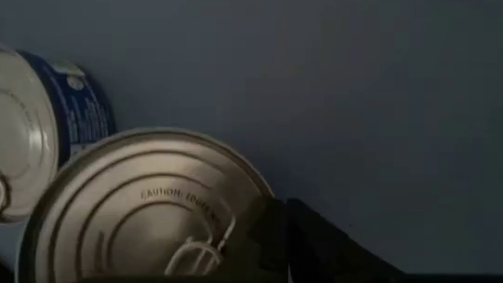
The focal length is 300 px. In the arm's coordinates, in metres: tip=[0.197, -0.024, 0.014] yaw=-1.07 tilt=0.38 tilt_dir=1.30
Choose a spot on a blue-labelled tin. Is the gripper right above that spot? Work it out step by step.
Blue-labelled tin: pixel (19, 128)
Spot straight below the gripper: (301, 196)
Error right in the image ~ -0.125 m
Error up in the image ~ 0.031 m
Image right, in the arm's axes = (cos(yaw), sin(yaw)) = (cos(-1.07), sin(-1.07)) = (0.480, -0.877)
Image up, in the arm's axes = (-sin(yaw), cos(yaw)) = (0.877, 0.480)
Move = error right * image right + error up * image up = -0.125 * (0.480, -0.877) + 0.031 * (0.877, 0.480) = (-0.033, 0.125) m
New position = tip + move = (0.197, -0.024) + (-0.033, 0.125) = (0.164, 0.101) m
Length of the move = sqrt((-0.033)**2 + 0.125**2) = 0.129 m
Lined up (within 0.02 m)? 0.129 >= 0.02, so no
